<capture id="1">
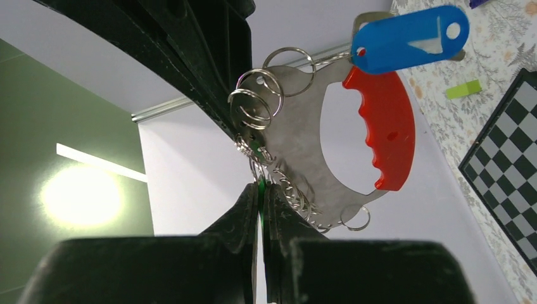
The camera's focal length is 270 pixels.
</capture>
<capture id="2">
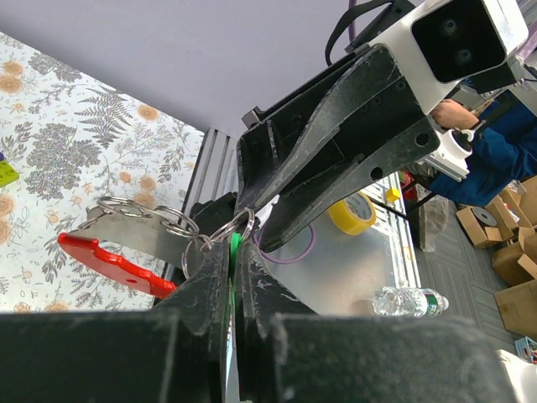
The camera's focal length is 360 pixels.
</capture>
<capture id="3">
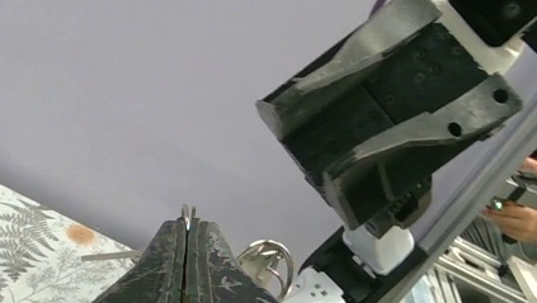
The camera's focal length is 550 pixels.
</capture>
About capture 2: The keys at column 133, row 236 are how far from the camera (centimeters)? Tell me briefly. 19.0 cm, roughly.
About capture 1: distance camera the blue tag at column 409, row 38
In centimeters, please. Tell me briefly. About 10.3 cm.
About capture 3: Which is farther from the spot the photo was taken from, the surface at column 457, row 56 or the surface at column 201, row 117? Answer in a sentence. My answer is the surface at column 201, row 117.
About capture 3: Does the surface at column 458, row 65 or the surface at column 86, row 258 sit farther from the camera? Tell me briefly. The surface at column 86, row 258, I'd say.
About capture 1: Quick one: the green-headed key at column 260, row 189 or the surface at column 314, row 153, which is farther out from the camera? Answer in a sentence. The surface at column 314, row 153 is the more distant one.
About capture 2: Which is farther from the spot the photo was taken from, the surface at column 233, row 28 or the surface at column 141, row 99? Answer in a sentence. It's the surface at column 141, row 99.
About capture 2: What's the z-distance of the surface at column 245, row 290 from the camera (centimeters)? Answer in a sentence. The depth is 9.3 cm.
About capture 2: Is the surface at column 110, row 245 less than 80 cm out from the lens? yes
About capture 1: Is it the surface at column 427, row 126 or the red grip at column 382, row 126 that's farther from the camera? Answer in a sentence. The surface at column 427, row 126 is further away.
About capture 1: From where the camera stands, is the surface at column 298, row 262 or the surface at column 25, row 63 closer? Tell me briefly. the surface at column 298, row 262
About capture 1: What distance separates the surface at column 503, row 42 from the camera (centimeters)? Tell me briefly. Maybe 45.9 cm.
